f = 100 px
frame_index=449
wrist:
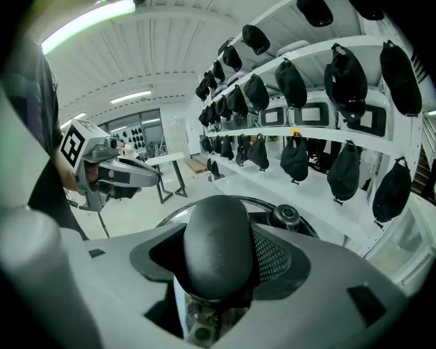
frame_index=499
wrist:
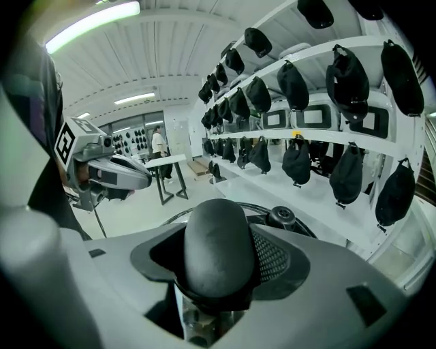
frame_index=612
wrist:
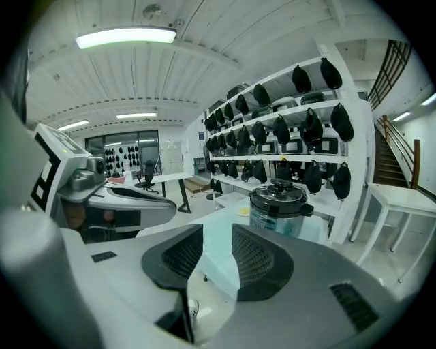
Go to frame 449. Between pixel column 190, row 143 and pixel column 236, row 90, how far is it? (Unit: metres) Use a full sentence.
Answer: From pixel column 236, row 90 to pixel column 190, row 143 it is 3.92 m.
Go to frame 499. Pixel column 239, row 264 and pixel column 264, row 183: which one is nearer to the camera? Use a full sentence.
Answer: Between pixel column 239, row 264 and pixel column 264, row 183, the one closer to the camera is pixel column 239, row 264.
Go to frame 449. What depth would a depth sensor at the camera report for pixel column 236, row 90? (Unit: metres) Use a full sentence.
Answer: In camera coordinates, pixel column 236, row 90 has a depth of 0.67 m.
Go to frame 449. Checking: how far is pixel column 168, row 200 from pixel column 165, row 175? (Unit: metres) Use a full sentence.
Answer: A string stretched from pixel column 168, row 200 to pixel column 165, row 175 would measure 1.44 m.
